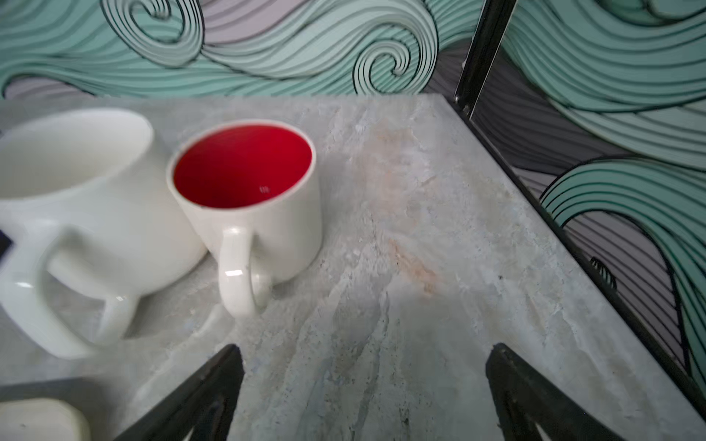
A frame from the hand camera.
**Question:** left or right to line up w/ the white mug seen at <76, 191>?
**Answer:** left

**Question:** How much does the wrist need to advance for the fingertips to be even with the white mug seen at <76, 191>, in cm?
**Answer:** 5.1 cm

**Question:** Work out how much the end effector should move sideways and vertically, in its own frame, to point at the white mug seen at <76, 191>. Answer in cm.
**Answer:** left by 14.1 cm, up by 4.4 cm

